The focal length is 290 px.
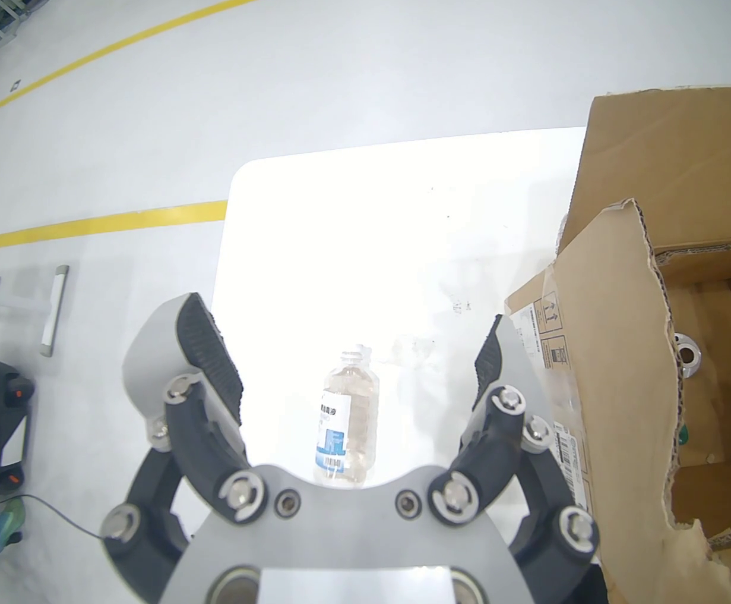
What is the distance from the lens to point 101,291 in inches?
50.93

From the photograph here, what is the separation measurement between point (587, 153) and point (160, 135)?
1947mm

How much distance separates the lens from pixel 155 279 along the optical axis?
4.095 ft

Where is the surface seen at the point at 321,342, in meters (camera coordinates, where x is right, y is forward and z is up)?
(-0.067, 0.432, -0.062)

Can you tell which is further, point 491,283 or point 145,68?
point 145,68

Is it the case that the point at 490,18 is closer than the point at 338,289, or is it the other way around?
the point at 338,289

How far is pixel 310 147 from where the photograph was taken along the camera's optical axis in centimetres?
125.0

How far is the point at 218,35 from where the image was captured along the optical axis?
1.512 meters

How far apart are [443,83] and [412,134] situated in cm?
28.2

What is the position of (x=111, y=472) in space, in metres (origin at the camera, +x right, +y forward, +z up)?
(-1.083, 1.084, -0.727)

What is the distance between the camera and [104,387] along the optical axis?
3.857 ft

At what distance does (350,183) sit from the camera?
0.481 meters

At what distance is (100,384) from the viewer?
46.60 inches

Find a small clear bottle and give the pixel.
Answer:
[346,418]

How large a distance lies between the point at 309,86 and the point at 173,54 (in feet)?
3.391

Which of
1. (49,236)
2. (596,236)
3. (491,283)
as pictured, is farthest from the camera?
(49,236)

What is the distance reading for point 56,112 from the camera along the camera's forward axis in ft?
5.554

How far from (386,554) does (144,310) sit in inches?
61.24
